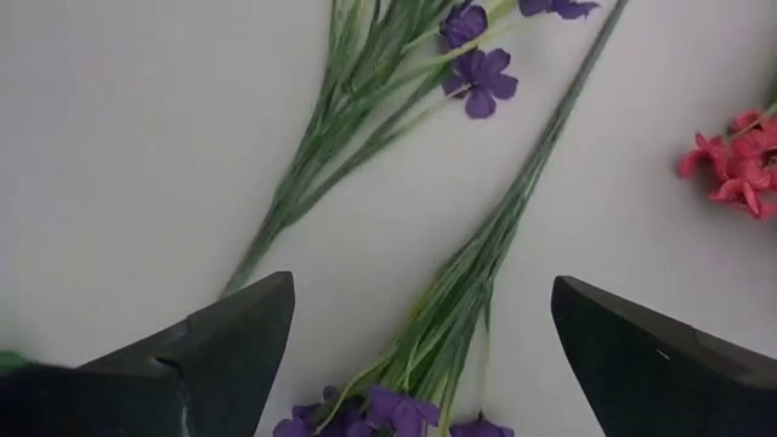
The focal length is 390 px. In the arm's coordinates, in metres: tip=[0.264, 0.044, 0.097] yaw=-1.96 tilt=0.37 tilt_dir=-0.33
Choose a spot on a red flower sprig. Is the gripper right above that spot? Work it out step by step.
Red flower sprig: at (743, 163)
Spot straight below the gripper: (414, 257)
Offset right in the picture ~ 0.163 m
Offset up in the picture ~ 0.048 m
Picture right, in the arm's axes = (cos(yaw), sin(yaw)) = (cos(-1.96), sin(-1.96)) = (-0.379, -0.925)
Picture up, in the arm's axes = (-sin(yaw), cos(yaw)) = (0.925, -0.379)
Move = offset right * picture right + offset up * picture up = 0.163 * (-0.379, -0.925) + 0.048 * (0.925, -0.379) = (-0.017, -0.169) m
Goal = tip + move = (0.264, 0.044) + (-0.017, -0.169) = (0.247, -0.125) m
Distance to move = sqrt((-0.017)**2 + (-0.169)**2) = 0.170 m
Lined up (within 0.02 m)? 0.170 >= 0.02, so no
